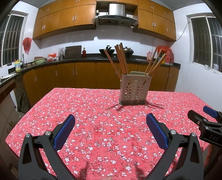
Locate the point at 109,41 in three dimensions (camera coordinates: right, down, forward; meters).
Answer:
(-0.023, -1.124, 1.736)

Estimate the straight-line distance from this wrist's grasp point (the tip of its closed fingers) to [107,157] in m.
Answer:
0.132

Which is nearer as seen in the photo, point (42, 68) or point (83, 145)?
point (83, 145)

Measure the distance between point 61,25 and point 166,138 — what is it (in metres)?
2.059

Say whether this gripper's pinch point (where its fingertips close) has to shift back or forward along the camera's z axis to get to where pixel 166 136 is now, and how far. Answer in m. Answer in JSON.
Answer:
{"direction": "back", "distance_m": 0.072}

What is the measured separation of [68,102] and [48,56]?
6.552 feet

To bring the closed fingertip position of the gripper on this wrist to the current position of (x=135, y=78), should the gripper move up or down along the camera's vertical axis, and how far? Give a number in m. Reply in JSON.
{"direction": "up", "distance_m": 0.080}

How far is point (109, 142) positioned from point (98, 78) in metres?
1.349

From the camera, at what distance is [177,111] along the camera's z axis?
0.322 m

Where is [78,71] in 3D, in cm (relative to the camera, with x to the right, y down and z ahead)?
(-56.2, -32.9, 139.9)

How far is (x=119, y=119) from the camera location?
0.296 metres

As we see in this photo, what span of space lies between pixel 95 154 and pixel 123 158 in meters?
0.070

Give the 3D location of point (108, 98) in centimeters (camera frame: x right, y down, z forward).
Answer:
(-1.1, 4.2, 43.6)

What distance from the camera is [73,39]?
1.629 metres

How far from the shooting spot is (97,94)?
458 mm

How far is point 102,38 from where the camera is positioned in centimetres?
169.7

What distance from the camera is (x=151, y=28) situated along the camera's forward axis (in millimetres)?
1339

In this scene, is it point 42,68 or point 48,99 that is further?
point 42,68

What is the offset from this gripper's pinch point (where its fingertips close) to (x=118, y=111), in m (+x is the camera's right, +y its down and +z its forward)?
(0.033, 0.052, 0.209)

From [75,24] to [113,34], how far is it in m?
0.890

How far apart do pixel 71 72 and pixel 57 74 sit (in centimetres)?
30.7

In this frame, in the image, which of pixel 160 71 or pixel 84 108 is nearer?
pixel 84 108

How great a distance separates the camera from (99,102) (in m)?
0.390

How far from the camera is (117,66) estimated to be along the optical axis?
4.712 ft

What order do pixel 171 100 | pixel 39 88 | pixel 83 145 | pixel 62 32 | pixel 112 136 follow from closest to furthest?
pixel 83 145, pixel 112 136, pixel 171 100, pixel 39 88, pixel 62 32

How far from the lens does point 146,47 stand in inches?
72.47

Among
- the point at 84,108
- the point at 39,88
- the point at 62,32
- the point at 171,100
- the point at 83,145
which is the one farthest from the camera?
the point at 62,32
